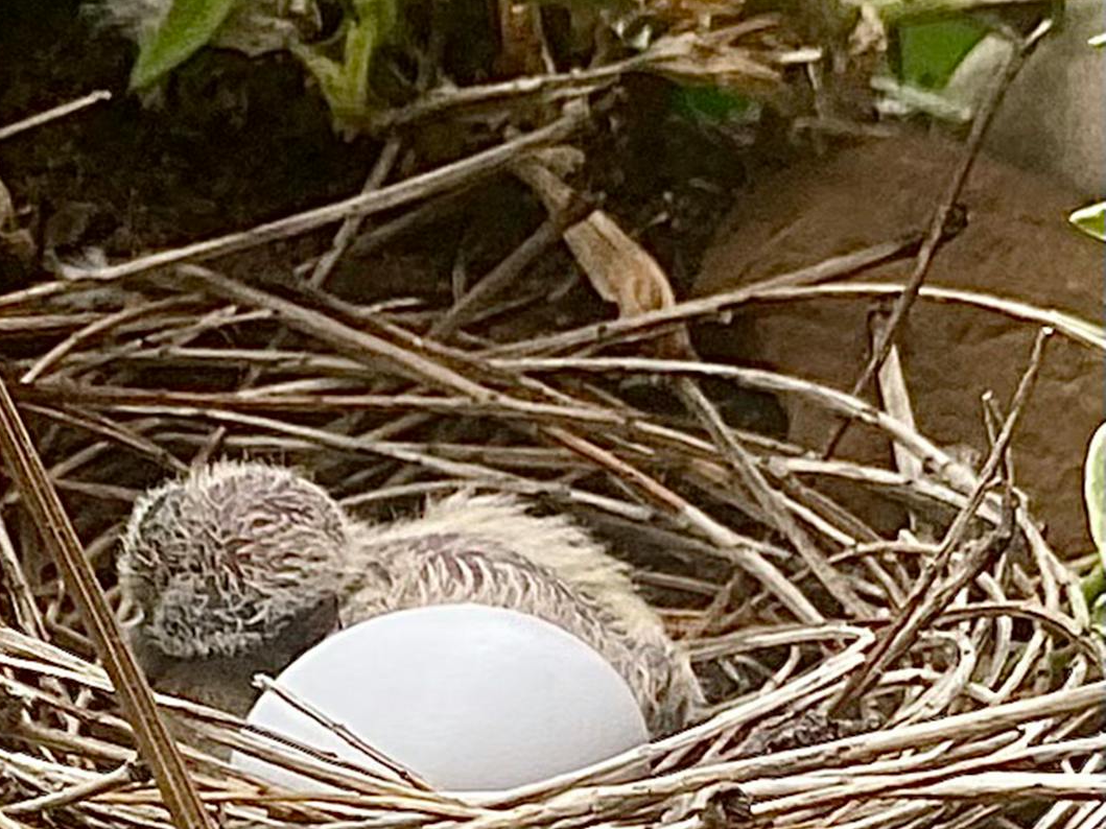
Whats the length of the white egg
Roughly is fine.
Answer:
It's about 3 centimeters long.
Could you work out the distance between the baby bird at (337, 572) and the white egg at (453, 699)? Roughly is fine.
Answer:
It's about 3 centimeters.
